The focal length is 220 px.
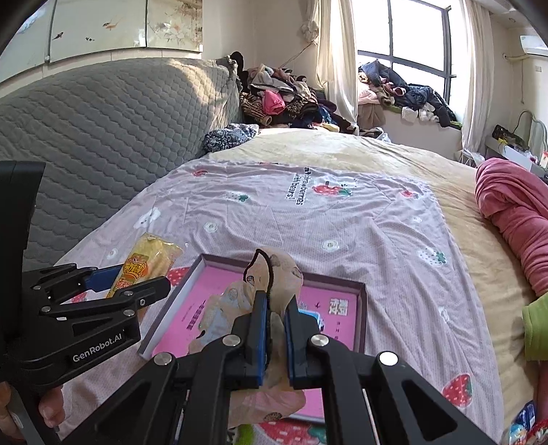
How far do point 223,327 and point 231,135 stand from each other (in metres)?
1.157

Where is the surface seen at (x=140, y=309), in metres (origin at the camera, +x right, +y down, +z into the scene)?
(-0.105, 0.066, 0.141)

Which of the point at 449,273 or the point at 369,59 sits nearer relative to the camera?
the point at 449,273

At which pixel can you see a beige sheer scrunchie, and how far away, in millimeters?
[274, 272], 108 millimeters

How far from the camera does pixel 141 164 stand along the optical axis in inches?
30.23

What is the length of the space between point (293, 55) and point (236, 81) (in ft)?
3.438

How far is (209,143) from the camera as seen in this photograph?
112.1 centimetres

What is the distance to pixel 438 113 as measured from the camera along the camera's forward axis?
1.814 metres

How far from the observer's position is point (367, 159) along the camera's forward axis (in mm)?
943

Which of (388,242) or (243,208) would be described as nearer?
(388,242)

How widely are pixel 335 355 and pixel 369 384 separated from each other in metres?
0.017

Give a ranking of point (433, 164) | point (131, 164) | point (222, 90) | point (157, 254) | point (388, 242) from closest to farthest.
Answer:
point (157, 254) → point (388, 242) → point (131, 164) → point (433, 164) → point (222, 90)

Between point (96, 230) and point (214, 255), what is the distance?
0.434 m

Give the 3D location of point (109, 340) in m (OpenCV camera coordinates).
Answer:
(-0.084, 0.057, 0.077)

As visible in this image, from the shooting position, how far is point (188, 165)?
2.754 feet

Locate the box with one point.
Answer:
(361,312)

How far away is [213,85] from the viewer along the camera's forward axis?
1.184m

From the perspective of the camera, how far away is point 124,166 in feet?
2.249

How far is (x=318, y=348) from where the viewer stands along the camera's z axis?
66 millimetres
